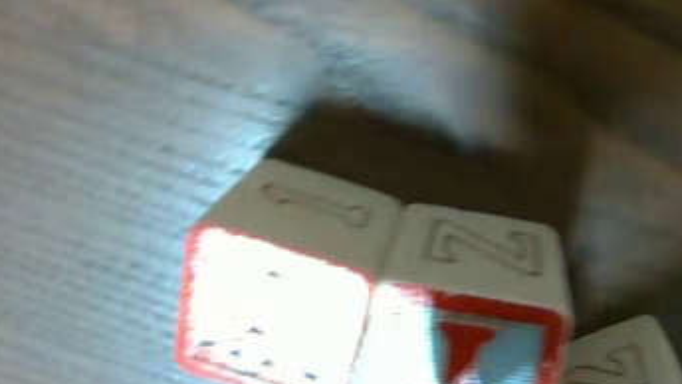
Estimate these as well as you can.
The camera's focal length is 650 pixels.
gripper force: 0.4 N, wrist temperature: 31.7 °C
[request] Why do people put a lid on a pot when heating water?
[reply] A lid traps heat and steam, so the water boils faster.
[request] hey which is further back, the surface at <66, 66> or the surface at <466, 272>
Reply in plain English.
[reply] Farther: the surface at <66, 66>
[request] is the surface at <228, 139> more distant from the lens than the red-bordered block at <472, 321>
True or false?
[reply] true
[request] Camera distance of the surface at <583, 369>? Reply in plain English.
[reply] The surface at <583, 369> sits about 11.7 cm away.
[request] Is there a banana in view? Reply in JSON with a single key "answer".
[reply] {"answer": "no"}
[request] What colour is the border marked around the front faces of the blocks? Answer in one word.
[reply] Red
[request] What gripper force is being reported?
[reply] The gripper force is 0.4 N.
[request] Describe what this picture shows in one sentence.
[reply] A blurry close-up shows pale toy blocks with engraved letters and coloured faces sitting on a greyish-brown surface, with bright glare on one of them.
